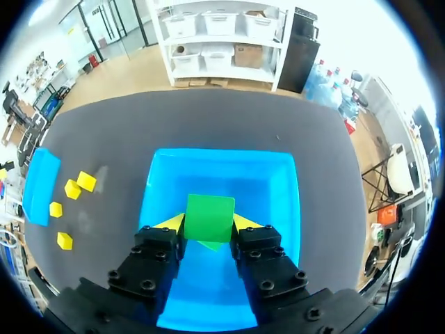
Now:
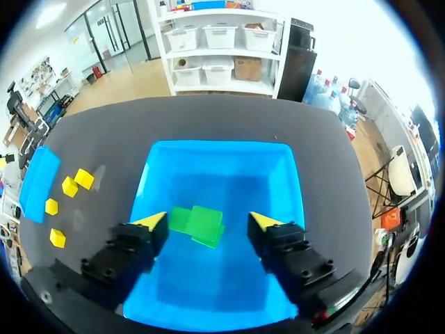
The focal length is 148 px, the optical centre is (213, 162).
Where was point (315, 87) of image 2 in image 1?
[316, 76]
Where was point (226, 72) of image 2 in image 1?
[226, 58]
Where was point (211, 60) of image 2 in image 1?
[211, 47]
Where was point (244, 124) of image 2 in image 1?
[245, 123]
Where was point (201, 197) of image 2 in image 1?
hidden
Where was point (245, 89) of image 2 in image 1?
[245, 76]
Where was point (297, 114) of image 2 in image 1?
[298, 113]
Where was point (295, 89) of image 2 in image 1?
[297, 78]
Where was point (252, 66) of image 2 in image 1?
[253, 53]
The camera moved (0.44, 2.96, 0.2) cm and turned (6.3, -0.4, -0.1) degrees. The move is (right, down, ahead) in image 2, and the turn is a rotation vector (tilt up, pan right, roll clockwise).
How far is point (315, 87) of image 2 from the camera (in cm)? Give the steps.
Same point in image 1: (316, 76)
Lens distortion: too large to triangulate
Estimated depth: about 105.1 cm
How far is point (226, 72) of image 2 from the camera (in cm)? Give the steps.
Same point in image 1: (226, 58)
Lens distortion: too large to triangulate
Estimated depth: about 117.9 cm
